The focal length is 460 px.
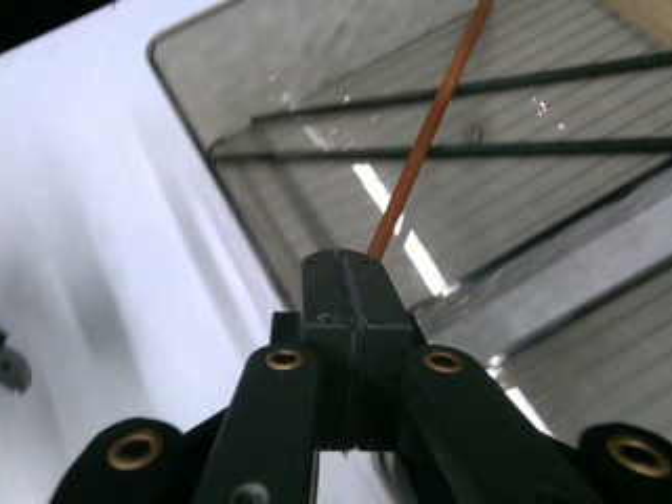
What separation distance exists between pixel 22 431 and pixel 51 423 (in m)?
0.015

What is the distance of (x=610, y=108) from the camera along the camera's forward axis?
249 millimetres

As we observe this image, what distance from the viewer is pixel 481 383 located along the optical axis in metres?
0.069

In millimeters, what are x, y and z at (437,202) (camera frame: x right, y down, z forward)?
(50, -25, 233)

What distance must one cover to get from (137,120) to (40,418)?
17.3cm

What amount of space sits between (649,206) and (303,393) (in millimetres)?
221

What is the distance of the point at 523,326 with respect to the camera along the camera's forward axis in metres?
0.206

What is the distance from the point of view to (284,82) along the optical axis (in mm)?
248

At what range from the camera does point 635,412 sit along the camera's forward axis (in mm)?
193

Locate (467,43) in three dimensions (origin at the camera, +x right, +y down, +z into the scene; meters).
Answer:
(0.071, -0.115, 0.258)

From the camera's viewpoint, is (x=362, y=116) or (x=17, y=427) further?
(x=362, y=116)

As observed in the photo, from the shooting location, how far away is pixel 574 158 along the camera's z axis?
0.238m

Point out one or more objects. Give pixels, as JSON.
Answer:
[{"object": "red-brown chopstick", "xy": [433, 116]}]

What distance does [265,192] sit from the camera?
24.1cm

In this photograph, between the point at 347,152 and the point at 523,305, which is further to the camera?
the point at 347,152

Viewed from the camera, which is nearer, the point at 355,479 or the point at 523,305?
the point at 355,479

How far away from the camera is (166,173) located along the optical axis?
251 mm

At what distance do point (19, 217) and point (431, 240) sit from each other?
0.228 metres
